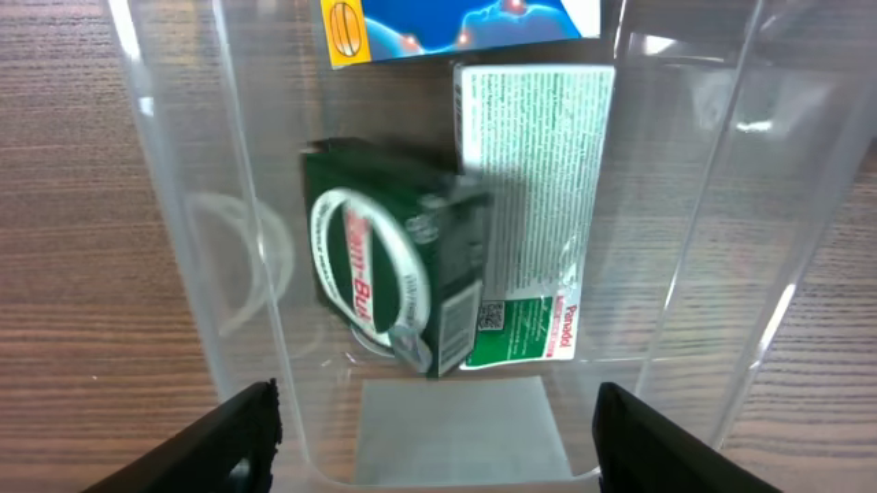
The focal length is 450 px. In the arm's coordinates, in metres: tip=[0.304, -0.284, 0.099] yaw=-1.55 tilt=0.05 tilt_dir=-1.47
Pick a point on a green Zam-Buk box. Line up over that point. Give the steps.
Green Zam-Buk box: at (398, 212)
Spot straight below the gripper: (430, 278)
Offset right in the picture ≈ -0.010 m
Offset up in the picture ≈ 0.022 m
Picture right, in the arm's axes = (cos(yaw), sin(yaw)) = (cos(-1.55), sin(-1.55)) = (0.021, -1.000)
Picture up, in the arm's axes = (-sin(yaw), cos(yaw)) = (1.000, 0.021)
Move = offset right × picture right + offset up × picture up = -0.010 × (0.021, -1.000) + 0.022 × (1.000, 0.021) = (0.022, 0.010) m
Goal = tip + move = (0.304, -0.284) + (0.022, 0.010) = (0.326, -0.274) m
Distance to move = √(0.022² + 0.010²) = 0.024 m
Already lined up (within 0.02 m)? 0.024 ≥ 0.02, so no
